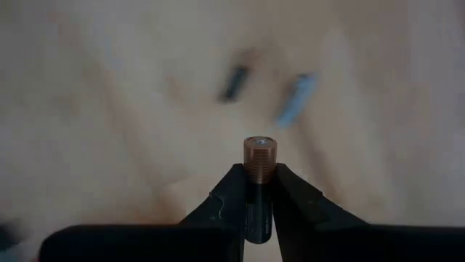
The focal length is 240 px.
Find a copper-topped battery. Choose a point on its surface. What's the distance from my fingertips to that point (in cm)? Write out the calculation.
Where the fingertips would meet: at (258, 172), depth ≈ 10.9 cm
Copper-topped battery: at (260, 145), depth ≈ 9.4 cm
Ahead = object depth - fingertip depth = 9.4 - 10.9 = -1.5 cm
Right of the fingertips ≈ 0.0 cm
Down from the fingertips ≈ -1.3 cm
Distance = √(ahead² + right² + down²) = √((-1.5)² + 0.0² + (-1.3)²) = 2.0 cm
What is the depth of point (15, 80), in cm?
20.2
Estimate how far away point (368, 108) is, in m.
0.183
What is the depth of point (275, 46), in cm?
17.5
